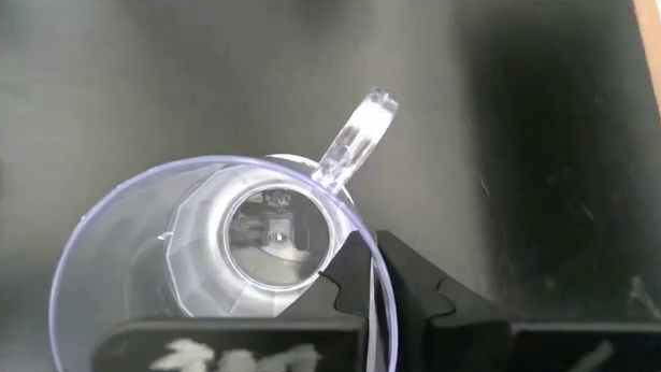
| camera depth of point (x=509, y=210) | 0.279 m |
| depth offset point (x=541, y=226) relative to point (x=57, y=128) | -0.066 m |
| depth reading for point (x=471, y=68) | 0.303 m |
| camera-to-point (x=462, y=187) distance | 0.286 m |
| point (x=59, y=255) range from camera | 0.315 m |
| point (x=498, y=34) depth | 0.305 m |
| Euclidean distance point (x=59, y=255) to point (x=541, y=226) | 0.418 m |
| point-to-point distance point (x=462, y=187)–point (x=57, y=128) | 0.385 m |
